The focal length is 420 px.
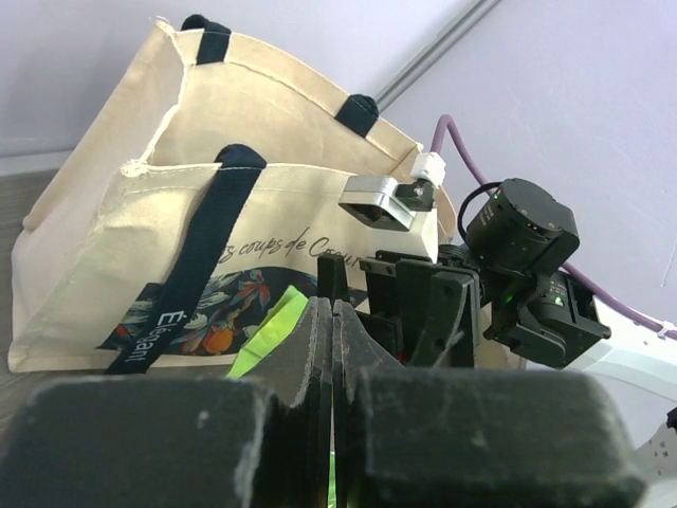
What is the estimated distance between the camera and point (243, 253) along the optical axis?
0.31 m

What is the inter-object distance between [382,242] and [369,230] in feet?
0.04

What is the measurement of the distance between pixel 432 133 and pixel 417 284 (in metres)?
0.66

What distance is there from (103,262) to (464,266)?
241 mm

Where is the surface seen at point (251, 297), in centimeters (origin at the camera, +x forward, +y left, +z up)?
(36.6, 7.8, -3.7)

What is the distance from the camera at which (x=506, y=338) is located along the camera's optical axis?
0.33 m

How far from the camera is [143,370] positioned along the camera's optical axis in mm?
390

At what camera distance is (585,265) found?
2.568ft

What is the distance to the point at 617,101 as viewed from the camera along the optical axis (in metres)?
0.68

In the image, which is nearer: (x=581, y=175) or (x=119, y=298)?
(x=119, y=298)

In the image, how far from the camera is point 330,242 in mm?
351

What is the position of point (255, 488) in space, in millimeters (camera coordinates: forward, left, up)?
(34, 7, -19)

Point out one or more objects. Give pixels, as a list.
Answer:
- pouch (270, 324)

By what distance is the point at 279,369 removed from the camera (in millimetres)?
82

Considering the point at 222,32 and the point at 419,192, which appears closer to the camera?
the point at 419,192

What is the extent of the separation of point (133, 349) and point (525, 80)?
75.2cm

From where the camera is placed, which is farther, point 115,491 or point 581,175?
point 581,175

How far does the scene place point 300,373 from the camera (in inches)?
3.15
